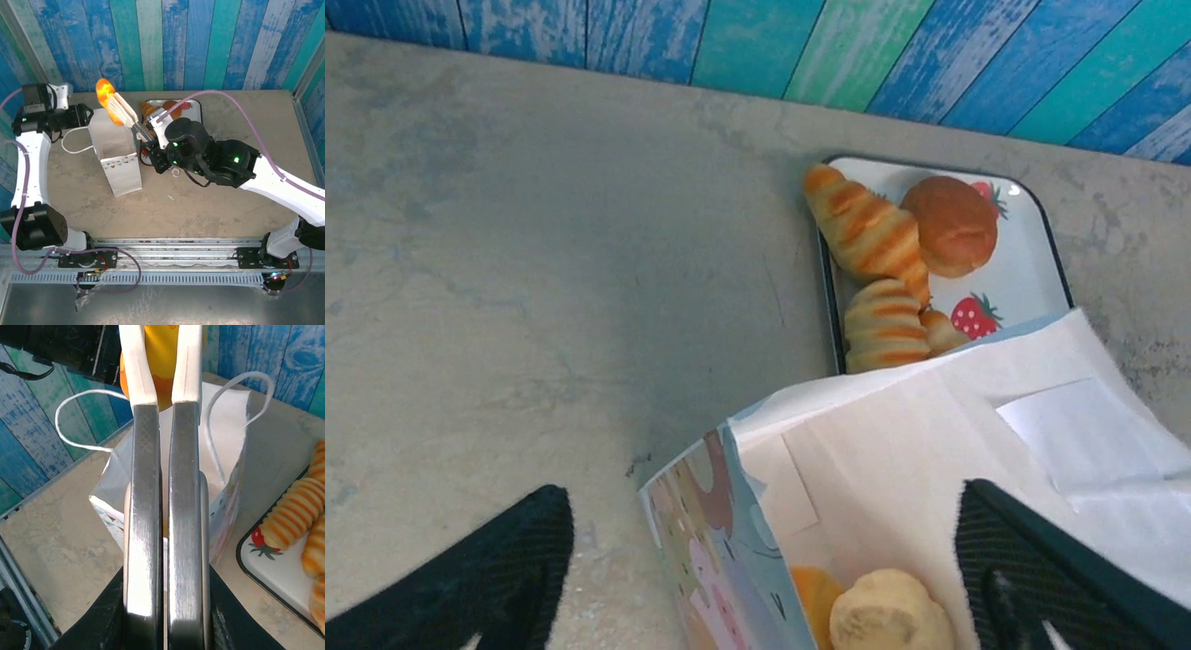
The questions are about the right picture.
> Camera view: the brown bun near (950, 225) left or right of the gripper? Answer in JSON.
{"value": "right"}
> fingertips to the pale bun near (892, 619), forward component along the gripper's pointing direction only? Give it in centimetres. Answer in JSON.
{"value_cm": 10.1}
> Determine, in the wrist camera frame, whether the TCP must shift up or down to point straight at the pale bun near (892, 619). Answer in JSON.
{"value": "down"}
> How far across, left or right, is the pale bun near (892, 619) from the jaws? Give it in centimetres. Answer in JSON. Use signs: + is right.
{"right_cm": 6.6}
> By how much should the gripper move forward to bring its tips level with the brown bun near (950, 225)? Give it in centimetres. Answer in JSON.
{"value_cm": 37.7}
